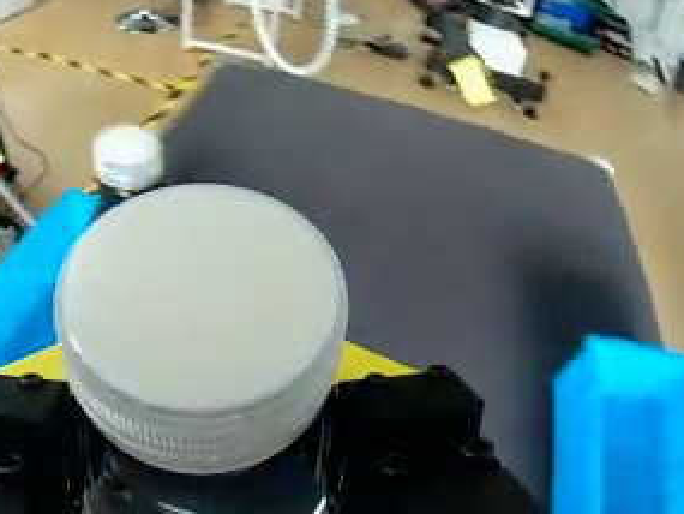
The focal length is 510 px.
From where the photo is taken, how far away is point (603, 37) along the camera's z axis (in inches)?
135.24

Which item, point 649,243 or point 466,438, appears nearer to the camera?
point 466,438

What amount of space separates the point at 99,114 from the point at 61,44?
2.275 ft

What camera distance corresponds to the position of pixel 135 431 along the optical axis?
0.071 metres

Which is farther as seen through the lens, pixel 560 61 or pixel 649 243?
pixel 560 61

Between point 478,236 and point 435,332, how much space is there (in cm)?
15.9

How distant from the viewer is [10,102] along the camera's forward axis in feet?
5.585

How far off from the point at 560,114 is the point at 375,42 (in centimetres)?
112.5

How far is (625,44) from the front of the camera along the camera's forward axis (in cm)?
347.7

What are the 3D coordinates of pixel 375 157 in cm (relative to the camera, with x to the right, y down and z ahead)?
(4.5, -12.8, 65.6)

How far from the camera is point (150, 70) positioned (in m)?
2.050

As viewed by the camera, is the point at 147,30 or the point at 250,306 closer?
the point at 250,306

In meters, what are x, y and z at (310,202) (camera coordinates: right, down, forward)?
(-0.035, -0.061, 0.574)

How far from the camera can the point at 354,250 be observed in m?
0.539

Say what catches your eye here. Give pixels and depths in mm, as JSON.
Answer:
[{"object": "cap", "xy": [198, 306], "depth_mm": 75}]

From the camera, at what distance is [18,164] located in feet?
4.925

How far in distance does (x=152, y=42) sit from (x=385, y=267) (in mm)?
2205

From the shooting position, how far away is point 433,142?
0.707 meters
